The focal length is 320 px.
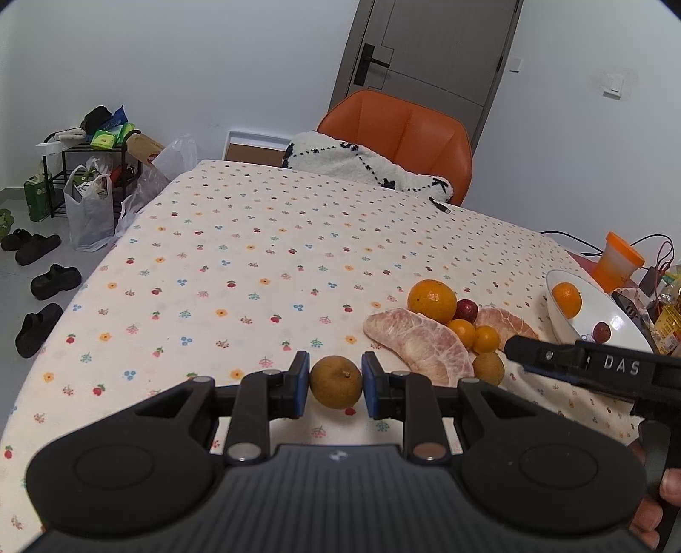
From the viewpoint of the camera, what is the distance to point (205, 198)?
32.7 centimetres

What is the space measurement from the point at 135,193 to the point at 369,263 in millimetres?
1570

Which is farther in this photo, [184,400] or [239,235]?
[239,235]

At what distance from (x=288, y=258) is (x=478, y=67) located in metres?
1.80

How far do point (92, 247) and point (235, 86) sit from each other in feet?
3.59

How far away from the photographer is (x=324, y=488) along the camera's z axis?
4.9cm

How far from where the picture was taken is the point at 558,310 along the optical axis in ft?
0.82

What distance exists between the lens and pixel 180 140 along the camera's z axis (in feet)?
4.12

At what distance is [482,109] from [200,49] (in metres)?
1.58

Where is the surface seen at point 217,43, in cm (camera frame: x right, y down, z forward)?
(-60.6, -120.6, 115.8)

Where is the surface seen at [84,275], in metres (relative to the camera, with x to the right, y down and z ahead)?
(-1.166, -0.037, 1.110)

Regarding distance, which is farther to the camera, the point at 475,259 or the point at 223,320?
the point at 475,259

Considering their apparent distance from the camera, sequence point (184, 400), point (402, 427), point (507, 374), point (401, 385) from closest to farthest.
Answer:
point (184, 400), point (401, 385), point (402, 427), point (507, 374)

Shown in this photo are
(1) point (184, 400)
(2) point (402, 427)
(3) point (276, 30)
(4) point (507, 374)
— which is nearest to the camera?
(1) point (184, 400)

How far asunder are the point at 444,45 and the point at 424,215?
4.900 feet

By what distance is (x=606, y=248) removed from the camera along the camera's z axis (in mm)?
457

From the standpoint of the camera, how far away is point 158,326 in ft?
0.58

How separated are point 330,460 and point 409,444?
0.02 metres

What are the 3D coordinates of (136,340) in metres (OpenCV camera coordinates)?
(-0.123, 0.035, 0.162)

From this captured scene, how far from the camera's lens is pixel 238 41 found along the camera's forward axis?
1.17 metres

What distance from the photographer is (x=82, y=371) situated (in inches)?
5.19

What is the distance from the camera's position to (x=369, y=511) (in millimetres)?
44

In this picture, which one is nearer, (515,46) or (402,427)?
(402,427)
